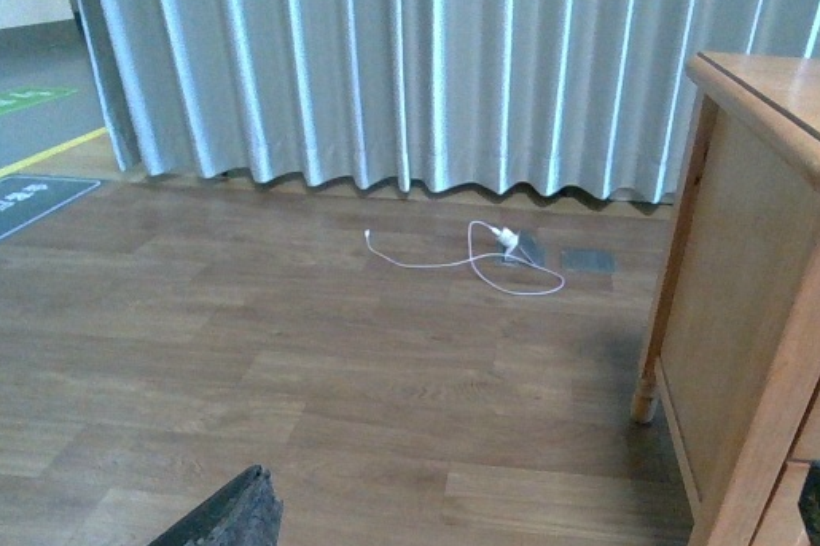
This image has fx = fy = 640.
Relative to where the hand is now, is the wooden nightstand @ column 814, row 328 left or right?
Right
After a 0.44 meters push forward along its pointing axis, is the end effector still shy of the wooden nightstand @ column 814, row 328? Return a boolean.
False
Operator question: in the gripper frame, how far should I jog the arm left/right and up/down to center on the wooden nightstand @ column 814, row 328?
Right 0.233 meters / down 0.129 meters
